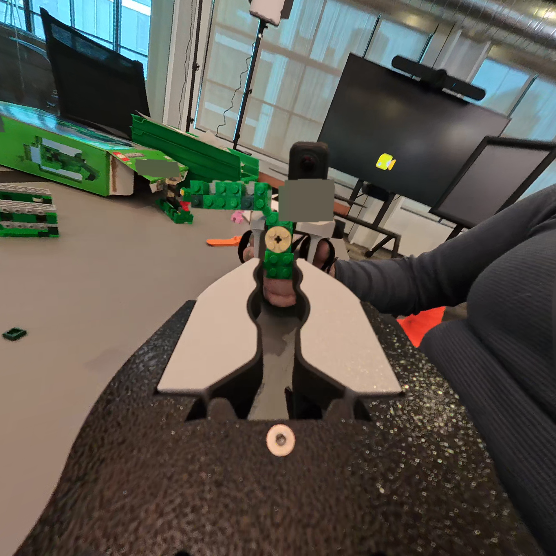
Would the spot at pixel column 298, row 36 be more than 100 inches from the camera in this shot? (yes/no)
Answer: Yes
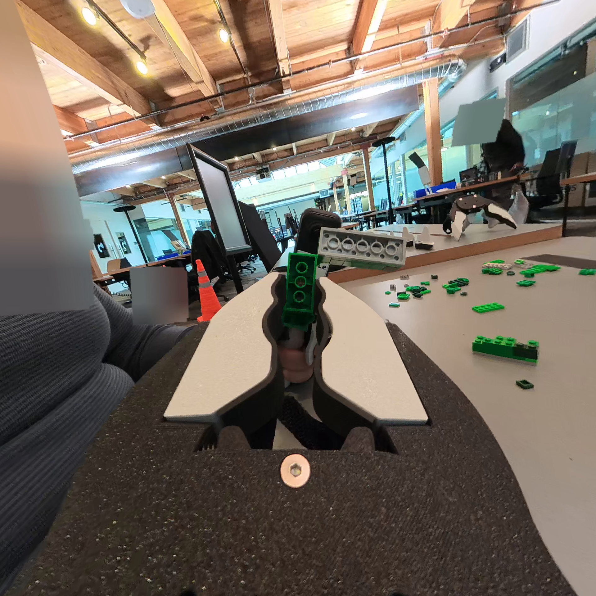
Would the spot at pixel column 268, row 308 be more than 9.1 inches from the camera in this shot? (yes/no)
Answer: No
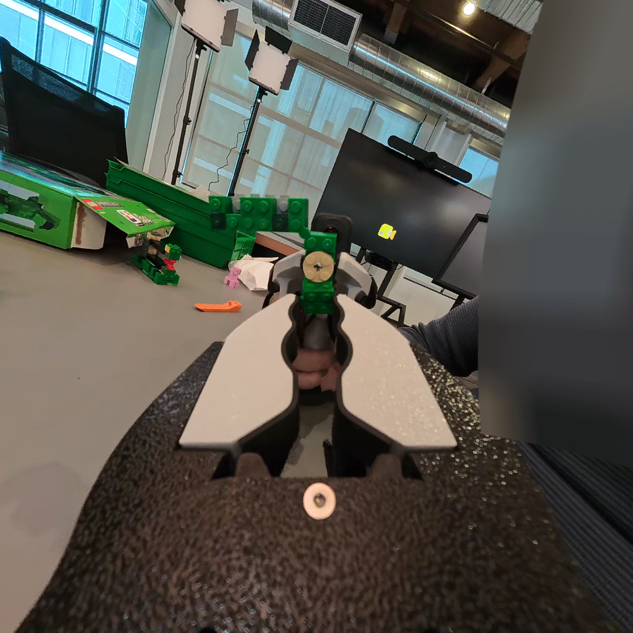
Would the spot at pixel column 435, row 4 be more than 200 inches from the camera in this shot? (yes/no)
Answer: No
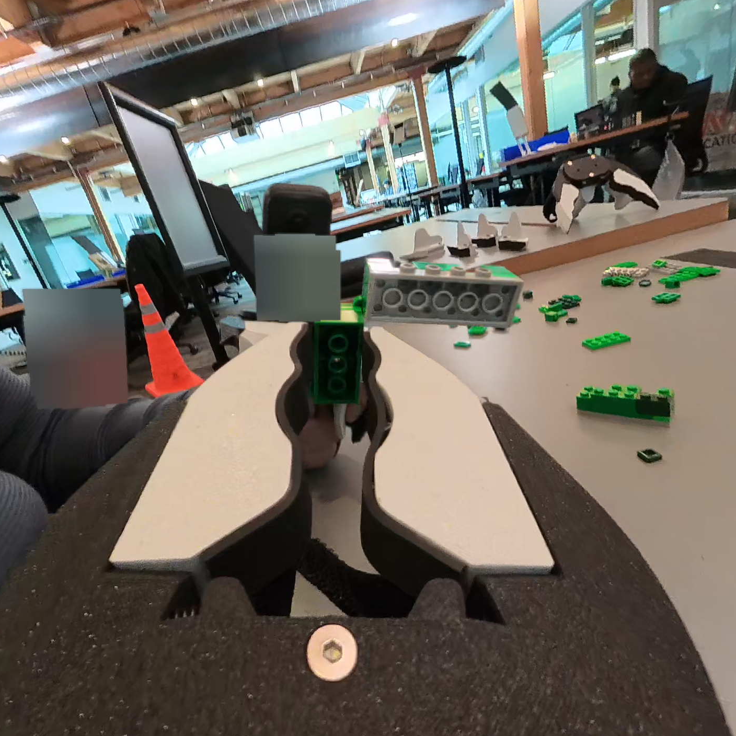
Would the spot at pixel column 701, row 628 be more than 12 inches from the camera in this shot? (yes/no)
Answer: No
